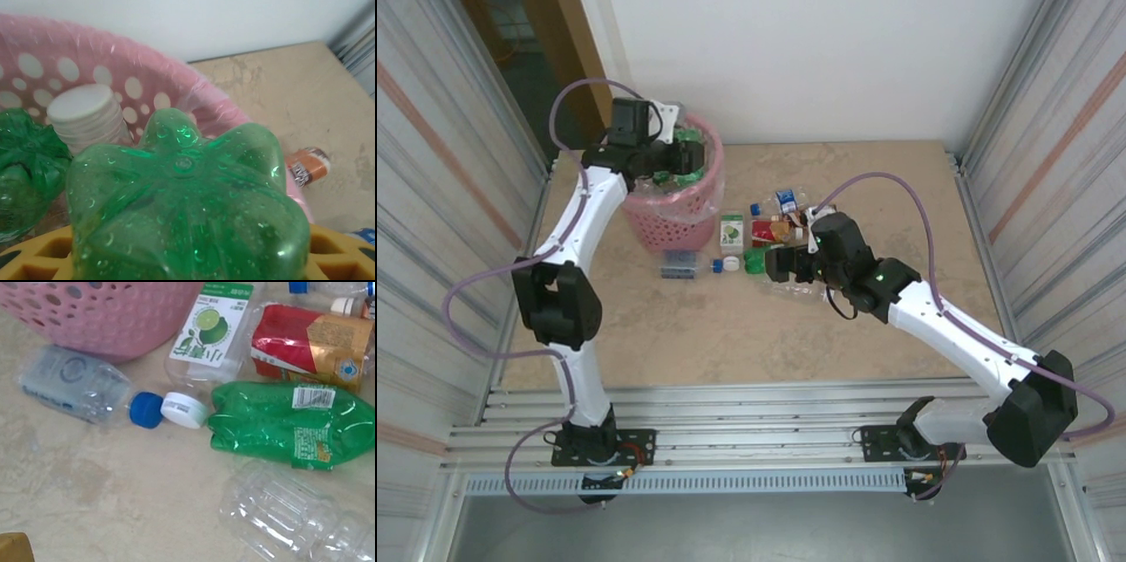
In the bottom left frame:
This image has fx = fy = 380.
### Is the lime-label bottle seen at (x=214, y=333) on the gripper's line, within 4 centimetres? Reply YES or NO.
YES

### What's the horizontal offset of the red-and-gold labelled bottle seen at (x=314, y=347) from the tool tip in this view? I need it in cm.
Looks like 7.2 centimetres right.

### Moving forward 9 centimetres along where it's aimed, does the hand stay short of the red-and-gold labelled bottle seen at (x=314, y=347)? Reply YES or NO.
YES

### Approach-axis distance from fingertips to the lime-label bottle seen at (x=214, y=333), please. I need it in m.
About 0.269 metres along the axis.

